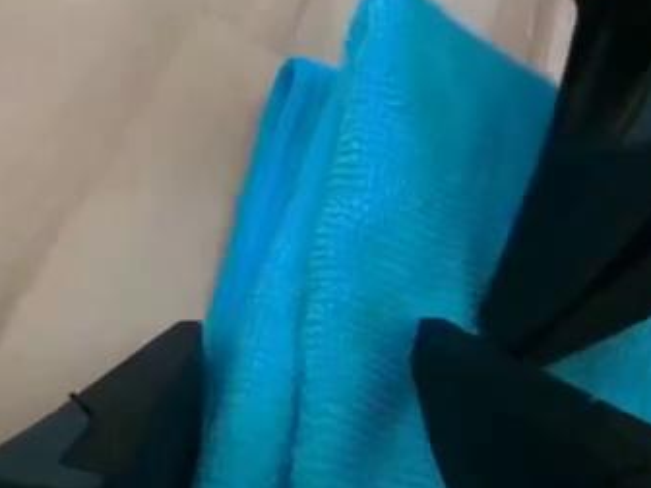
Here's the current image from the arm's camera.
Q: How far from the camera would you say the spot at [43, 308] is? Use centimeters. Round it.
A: 10
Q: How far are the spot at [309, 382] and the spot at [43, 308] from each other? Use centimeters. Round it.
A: 5
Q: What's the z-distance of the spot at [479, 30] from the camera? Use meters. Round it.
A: 0.19
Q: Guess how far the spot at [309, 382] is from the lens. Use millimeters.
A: 103
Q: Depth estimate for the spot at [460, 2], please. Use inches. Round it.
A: 7
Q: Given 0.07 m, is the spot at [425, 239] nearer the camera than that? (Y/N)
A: N
